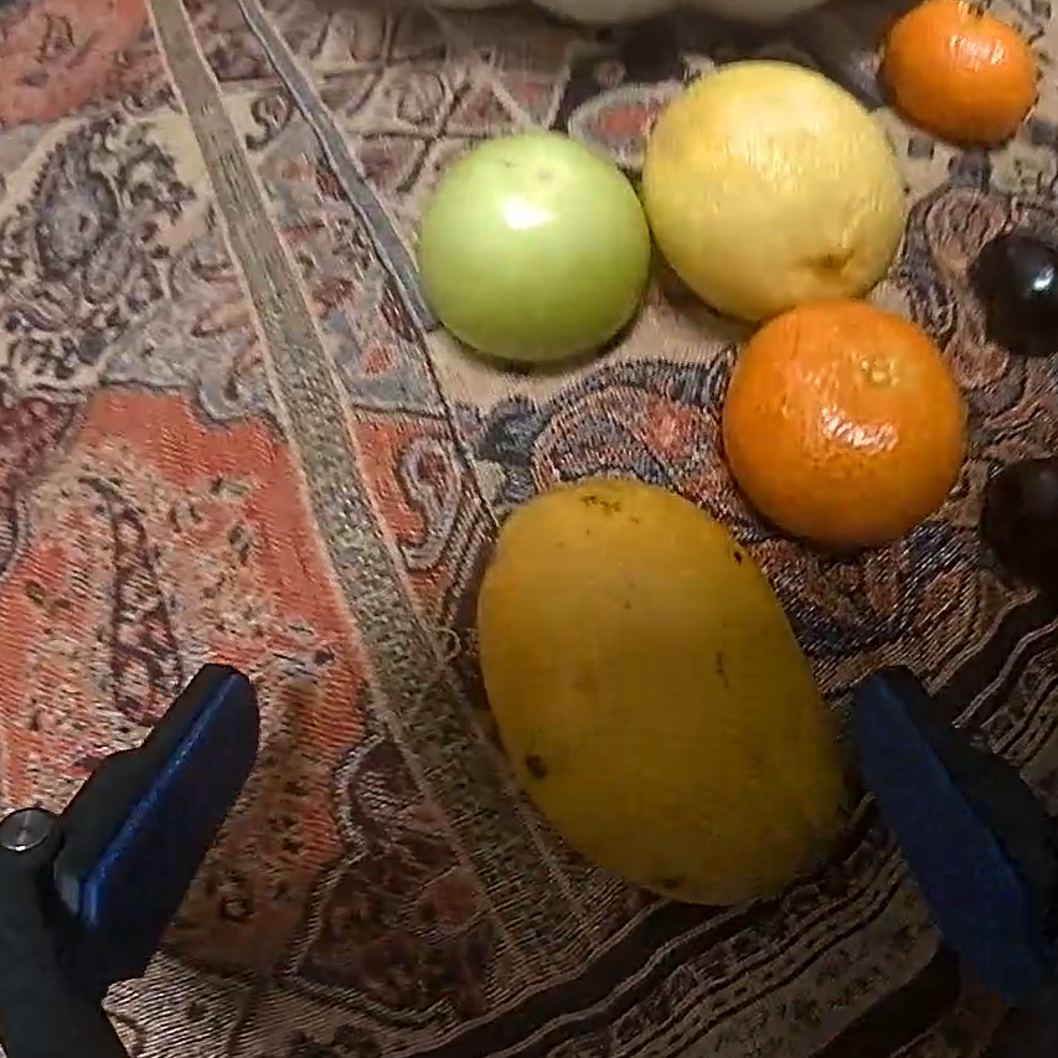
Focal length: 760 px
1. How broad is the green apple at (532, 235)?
Around 1.8 inches, I'd say.
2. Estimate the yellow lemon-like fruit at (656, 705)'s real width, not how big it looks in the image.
1.8 inches or so.
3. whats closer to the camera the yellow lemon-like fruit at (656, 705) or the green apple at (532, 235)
The nearer one is the yellow lemon-like fruit.
